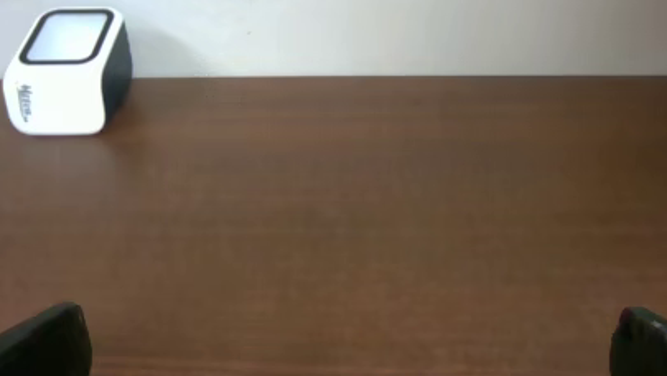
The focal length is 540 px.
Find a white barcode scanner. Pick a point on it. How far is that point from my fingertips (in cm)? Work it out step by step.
Where the fingertips would meet: pixel (346, 332), depth: about 9.5 cm
White barcode scanner: pixel (68, 73), depth: about 48.4 cm
Ahead = object depth - fingertip depth = 48.4 - 9.5 = 38.9 cm
Right of the fingertips: about -25.4 cm
Down from the fingertips: about -9.2 cm
Total distance = sqrt(ahead^2 + right^2 + down^2) = sqrt(38.9^2 + (-25.4)^2 + (-9.2)^2) = 47.4 cm
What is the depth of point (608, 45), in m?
0.616
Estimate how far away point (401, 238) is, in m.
0.376
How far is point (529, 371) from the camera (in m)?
0.282
